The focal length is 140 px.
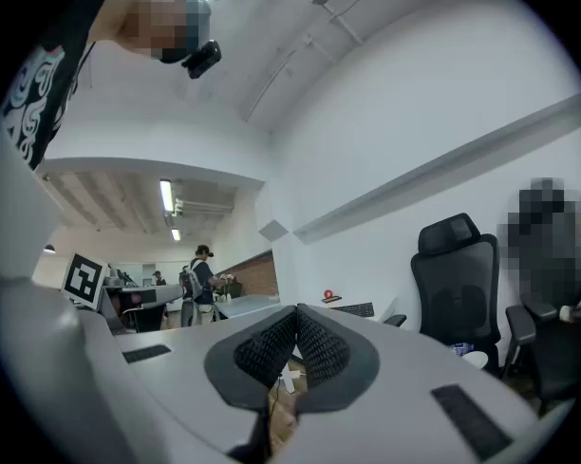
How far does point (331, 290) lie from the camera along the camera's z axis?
1290 mm

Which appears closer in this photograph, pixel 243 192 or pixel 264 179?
pixel 264 179

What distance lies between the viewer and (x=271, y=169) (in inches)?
73.49

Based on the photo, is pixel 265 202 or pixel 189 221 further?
pixel 189 221

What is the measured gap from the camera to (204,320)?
1.709 m

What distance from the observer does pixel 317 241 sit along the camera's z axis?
1.464 m

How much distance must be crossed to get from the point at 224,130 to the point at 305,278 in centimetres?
213.4

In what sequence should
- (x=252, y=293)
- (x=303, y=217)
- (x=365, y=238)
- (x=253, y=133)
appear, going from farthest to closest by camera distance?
1. (x=252, y=293)
2. (x=253, y=133)
3. (x=303, y=217)
4. (x=365, y=238)

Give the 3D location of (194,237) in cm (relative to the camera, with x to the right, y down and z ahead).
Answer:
(-400.8, 23.7, 536.0)

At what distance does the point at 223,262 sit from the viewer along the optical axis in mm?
3986

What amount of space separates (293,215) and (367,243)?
0.807 meters

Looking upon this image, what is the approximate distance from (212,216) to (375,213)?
4.442 metres

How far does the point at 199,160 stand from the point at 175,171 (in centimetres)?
30.7

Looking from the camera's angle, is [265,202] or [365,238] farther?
[265,202]

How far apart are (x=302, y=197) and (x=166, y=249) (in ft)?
19.664

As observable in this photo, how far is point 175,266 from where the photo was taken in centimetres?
467.1

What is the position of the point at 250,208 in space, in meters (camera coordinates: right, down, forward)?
(-0.779, -0.457, 2.697)

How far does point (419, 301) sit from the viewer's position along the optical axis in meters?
0.731

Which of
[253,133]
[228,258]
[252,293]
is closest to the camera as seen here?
[253,133]

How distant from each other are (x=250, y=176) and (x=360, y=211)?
4.250 ft

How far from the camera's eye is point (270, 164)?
6.209ft

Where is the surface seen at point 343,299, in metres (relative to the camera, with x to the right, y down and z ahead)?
(0.476, 0.615, 1.188)

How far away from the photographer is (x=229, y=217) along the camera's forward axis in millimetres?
3745
